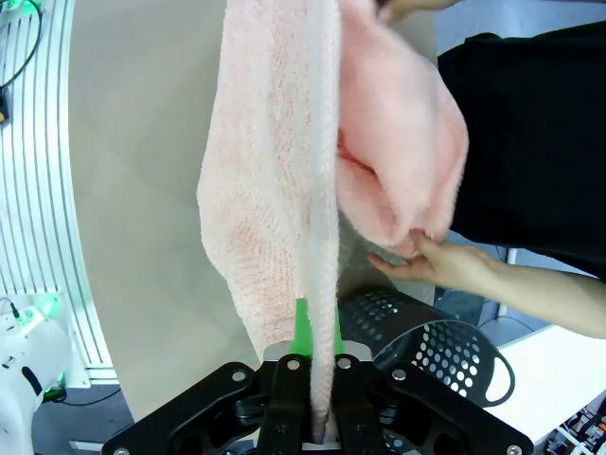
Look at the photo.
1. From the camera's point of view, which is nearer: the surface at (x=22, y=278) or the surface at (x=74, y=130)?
The surface at (x=74, y=130)
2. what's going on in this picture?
a black gripper with coloured tips holds one part of a fluffy pink towel over a table while a person in black handles another part, with a dark perforated basket nearby.
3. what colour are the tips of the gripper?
bright green
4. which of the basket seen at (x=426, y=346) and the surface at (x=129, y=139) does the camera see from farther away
The basket seen at (x=426, y=346)
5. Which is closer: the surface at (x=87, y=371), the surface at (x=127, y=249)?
The surface at (x=127, y=249)
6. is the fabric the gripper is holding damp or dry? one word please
unknown
